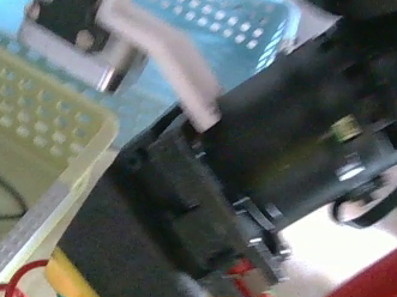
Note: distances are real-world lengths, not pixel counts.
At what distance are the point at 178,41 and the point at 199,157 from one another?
0.137ft

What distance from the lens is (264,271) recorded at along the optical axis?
146 mm

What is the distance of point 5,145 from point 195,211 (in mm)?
277

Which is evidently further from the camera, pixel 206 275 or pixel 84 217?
pixel 84 217

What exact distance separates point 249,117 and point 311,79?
0.023 metres

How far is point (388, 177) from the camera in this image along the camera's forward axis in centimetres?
16.9

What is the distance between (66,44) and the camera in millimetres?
159

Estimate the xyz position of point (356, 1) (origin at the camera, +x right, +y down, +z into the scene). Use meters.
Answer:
(0.044, -0.041, 0.127)

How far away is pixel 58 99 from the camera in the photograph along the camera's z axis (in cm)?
32.6

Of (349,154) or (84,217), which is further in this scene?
(84,217)

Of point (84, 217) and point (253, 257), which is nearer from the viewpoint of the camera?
point (253, 257)

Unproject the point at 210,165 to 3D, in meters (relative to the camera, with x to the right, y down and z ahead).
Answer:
(0.004, 0.006, 0.161)

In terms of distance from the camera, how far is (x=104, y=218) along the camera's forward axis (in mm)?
170

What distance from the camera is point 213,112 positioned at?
16.1 cm

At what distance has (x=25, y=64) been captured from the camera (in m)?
0.326

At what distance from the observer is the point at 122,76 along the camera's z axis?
6.63 inches

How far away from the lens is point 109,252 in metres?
0.174

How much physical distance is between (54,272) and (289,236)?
0.252 m

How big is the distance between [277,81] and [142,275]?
0.278 feet

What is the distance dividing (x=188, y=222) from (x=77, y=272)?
6.3 centimetres

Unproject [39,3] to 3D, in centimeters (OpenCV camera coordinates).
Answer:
(-5.1, -4.7, 15.5)
